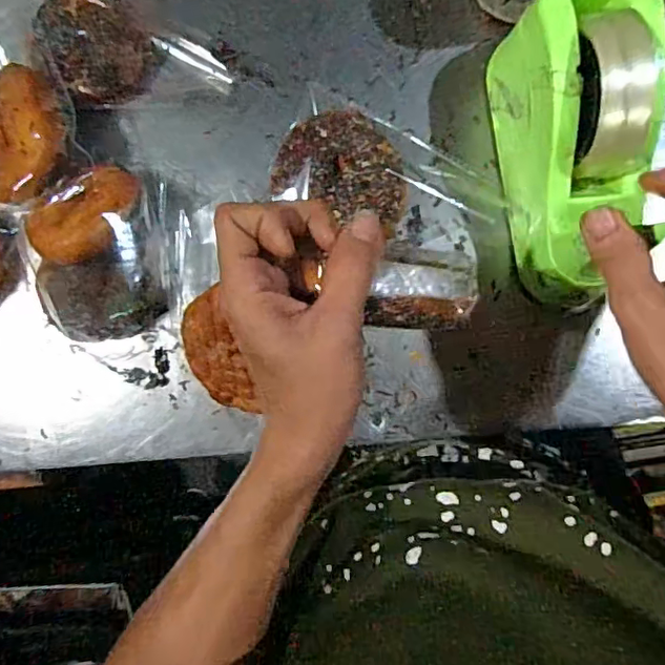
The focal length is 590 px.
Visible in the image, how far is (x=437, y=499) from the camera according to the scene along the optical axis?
1.172 ft

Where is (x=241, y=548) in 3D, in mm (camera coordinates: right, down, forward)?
(-46, 106, 289)

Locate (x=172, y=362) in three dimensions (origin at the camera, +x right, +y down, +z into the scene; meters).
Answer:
(-0.132, 0.025, 0.473)

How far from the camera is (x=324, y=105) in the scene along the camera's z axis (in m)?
0.475

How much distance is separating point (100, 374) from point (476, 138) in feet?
1.172

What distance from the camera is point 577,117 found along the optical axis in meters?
0.370

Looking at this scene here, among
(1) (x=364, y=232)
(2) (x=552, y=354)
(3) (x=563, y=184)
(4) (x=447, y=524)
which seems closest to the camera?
(1) (x=364, y=232)

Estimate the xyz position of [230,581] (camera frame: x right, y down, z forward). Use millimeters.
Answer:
(-51, 122, 291)

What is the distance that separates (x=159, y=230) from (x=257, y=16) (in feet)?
0.672

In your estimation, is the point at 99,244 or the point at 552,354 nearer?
the point at 99,244

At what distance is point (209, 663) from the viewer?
0.291m

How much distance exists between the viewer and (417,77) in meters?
0.478

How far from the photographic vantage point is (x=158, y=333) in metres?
0.466

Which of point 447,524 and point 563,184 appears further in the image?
point 563,184

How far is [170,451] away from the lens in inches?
18.89

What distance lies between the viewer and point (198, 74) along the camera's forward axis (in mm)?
477

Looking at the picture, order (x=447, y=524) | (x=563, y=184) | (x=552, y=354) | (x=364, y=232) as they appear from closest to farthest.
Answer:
(x=364, y=232) → (x=447, y=524) → (x=563, y=184) → (x=552, y=354)

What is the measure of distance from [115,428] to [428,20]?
1.386 ft

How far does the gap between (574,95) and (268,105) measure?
0.762ft

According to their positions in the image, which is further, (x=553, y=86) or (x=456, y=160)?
(x=456, y=160)

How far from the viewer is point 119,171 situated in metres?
0.425

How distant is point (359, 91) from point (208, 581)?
0.378 m

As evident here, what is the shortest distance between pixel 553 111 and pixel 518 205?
80 mm
